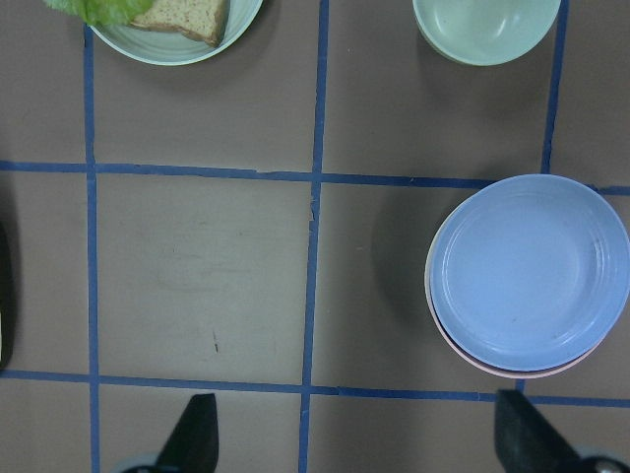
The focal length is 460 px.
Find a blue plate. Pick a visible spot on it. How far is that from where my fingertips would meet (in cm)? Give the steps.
Where the fingertips would meet: at (353, 402), depth ≈ 16.0 cm
Blue plate: at (530, 263), depth ≈ 49.2 cm
Ahead = object depth - fingertip depth = 49.2 - 16.0 = 33.2 cm
Right of the fingertips ≈ 21.6 cm
Down from the fingertips ≈ -3.0 cm
Distance = sqrt(ahead^2 + right^2 + down^2) = sqrt(33.2^2 + 21.6^2 + (-3.0)^2) = 39.7 cm
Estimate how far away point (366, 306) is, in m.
0.509
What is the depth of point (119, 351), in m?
0.518
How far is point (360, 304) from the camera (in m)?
0.509
